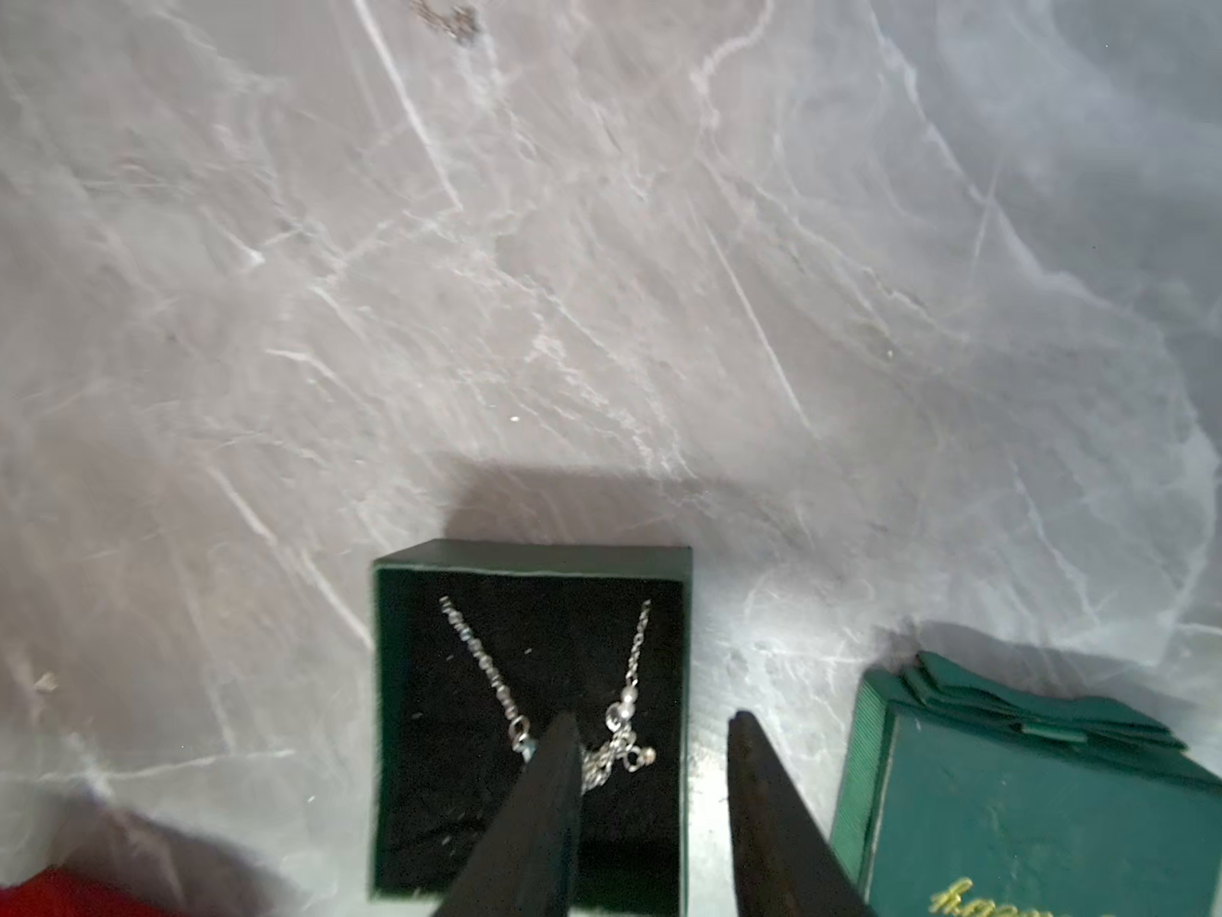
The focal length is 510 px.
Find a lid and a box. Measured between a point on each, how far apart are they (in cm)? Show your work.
Lid: at (1046, 810), depth ≈ 13.1 cm
Box: at (531, 556), depth ≈ 14.8 cm
Gap in the image plane ≈ 14.7 cm
Depth gap = 14.8 − 13.1 = 1.7 cm
Total distance = √(gap in the image plane² + depth gap²) = √(14.7² + 1.7²) = 14.8 cm
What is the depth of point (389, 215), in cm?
16.5
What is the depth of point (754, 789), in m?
0.07
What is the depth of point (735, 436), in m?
0.16
